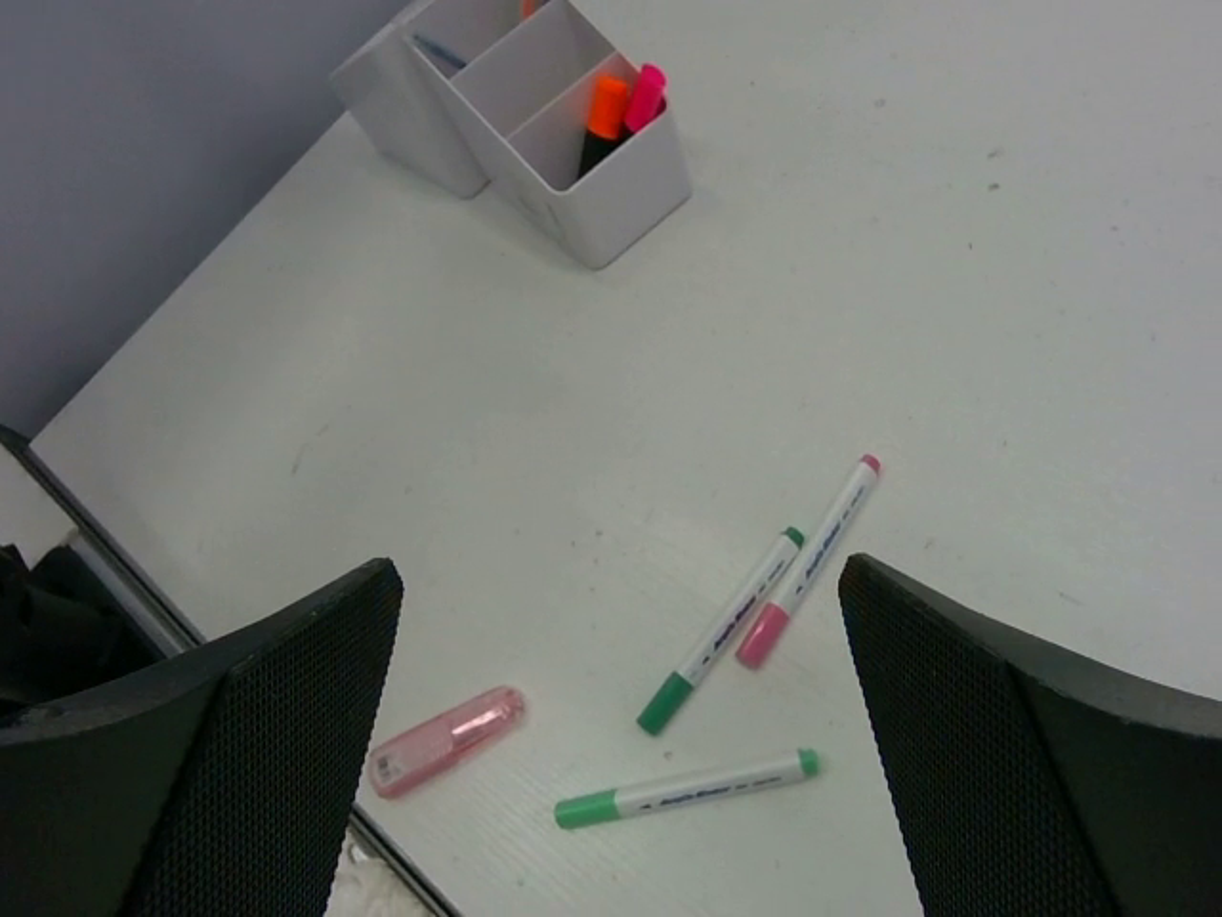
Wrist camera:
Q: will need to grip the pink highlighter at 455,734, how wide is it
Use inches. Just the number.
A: 0.9
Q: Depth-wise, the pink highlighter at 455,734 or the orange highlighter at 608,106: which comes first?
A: pink highlighter
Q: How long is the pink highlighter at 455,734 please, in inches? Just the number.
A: 3.4
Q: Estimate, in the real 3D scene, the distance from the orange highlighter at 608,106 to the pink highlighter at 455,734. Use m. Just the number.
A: 0.373
